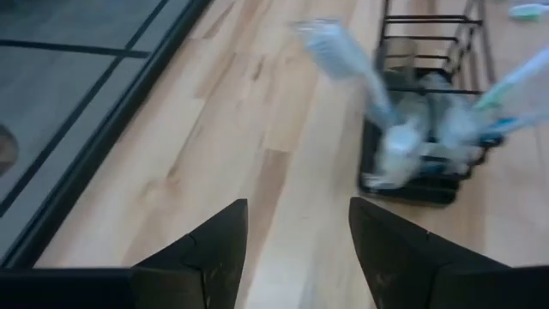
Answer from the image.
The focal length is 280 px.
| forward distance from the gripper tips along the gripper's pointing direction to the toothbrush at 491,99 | 5.9 centimeters |
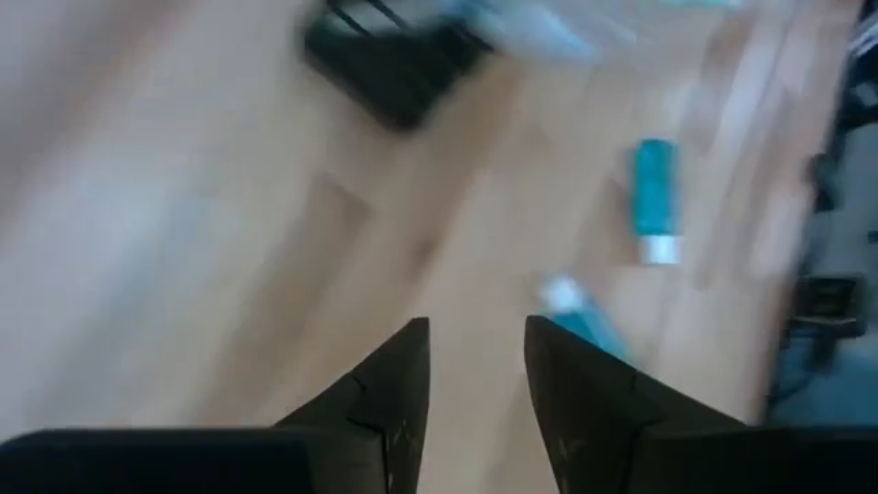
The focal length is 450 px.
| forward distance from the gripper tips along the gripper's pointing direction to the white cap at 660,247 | 20.4 centimeters |
